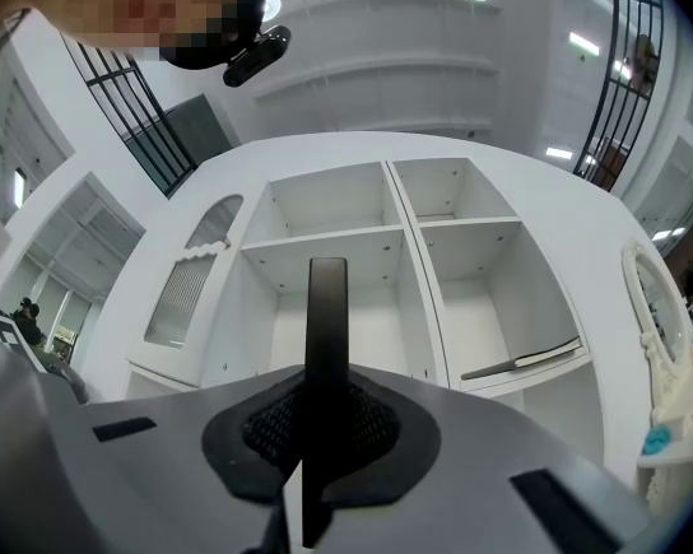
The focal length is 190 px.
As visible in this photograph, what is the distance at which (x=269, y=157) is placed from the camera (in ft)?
4.893

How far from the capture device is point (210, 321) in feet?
1.042

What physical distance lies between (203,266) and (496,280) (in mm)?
802

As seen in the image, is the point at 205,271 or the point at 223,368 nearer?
the point at 223,368

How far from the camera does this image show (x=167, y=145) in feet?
4.889

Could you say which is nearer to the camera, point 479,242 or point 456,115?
point 479,242

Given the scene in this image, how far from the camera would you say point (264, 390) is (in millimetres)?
66

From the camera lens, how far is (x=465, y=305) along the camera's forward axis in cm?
52.8

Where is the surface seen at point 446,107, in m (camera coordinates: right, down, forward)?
(1.933, -3.101, 2.644)

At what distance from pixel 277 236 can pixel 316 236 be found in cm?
30.3

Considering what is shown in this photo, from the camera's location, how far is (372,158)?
112.2 cm

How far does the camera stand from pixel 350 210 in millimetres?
722

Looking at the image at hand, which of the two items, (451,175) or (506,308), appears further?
(451,175)

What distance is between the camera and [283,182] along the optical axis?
60.7 centimetres

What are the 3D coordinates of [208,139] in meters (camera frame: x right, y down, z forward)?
(-2.400, -2.423, 2.414)

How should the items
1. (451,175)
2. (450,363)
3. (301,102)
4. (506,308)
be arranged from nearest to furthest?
(450,363), (506,308), (451,175), (301,102)

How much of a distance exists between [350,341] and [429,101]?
13.754 feet

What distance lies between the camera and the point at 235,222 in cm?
47.9

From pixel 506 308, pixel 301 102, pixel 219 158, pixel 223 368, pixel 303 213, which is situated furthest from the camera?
pixel 301 102

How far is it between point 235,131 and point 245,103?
0.576 metres

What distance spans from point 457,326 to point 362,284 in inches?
11.87

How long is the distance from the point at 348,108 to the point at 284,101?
44.59 inches

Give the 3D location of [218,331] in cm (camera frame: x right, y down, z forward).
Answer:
(-25.4, 11.3, 33.1)
